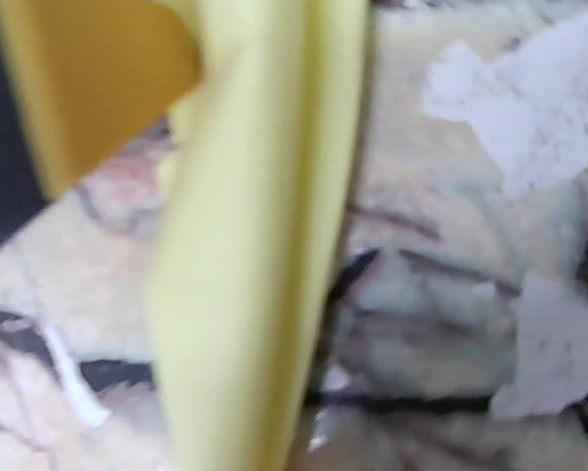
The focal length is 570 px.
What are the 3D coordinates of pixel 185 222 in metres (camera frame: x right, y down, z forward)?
(-0.019, -0.002, 0.099)

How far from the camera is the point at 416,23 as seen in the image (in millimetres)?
81

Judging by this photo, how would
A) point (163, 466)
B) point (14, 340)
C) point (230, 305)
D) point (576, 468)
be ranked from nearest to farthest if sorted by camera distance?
1. point (576, 468)
2. point (230, 305)
3. point (163, 466)
4. point (14, 340)

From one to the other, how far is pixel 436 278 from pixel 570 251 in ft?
0.071

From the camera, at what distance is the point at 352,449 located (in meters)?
0.091

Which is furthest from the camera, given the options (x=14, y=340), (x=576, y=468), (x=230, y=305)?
(x=14, y=340)

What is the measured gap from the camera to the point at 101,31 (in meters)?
0.077

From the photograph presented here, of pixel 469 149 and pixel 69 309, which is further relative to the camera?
pixel 69 309

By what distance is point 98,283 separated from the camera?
0.123 metres

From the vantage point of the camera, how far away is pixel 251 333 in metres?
0.093

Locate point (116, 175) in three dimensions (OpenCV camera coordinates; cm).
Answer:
(-3.8, -1.3, 11.8)

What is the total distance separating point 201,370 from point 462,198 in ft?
0.182

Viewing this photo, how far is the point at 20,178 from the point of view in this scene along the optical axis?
0.070 metres

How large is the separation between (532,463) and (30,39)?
9.5 cm

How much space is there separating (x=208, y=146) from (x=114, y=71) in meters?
0.022

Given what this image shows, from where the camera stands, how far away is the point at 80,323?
0.128m

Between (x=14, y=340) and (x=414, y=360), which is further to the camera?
(x=14, y=340)

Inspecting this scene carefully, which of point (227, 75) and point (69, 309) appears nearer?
point (227, 75)

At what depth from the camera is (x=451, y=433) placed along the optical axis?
0.082m

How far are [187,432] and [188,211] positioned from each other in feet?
0.141

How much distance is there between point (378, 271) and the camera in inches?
3.46

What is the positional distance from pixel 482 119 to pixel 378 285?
30mm

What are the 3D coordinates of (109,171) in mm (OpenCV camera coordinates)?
(-40, -14, 119)
